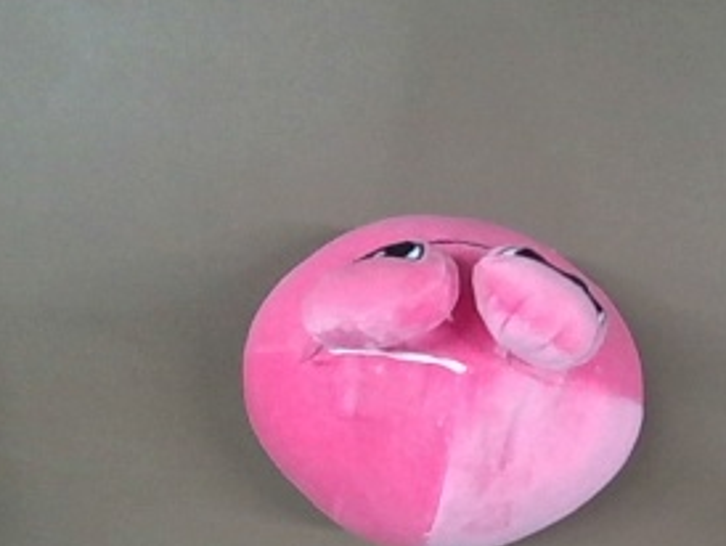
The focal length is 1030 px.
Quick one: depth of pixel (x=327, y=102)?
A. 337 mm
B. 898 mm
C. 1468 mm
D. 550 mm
D. 550 mm
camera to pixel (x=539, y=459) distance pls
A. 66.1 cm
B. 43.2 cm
B. 43.2 cm
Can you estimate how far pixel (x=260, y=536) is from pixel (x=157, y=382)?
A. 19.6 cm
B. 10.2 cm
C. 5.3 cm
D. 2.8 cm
B. 10.2 cm
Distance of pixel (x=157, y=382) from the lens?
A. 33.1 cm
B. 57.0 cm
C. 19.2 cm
B. 57.0 cm
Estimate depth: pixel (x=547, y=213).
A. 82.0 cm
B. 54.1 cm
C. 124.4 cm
B. 54.1 cm
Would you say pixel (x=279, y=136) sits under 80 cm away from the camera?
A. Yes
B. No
A. Yes
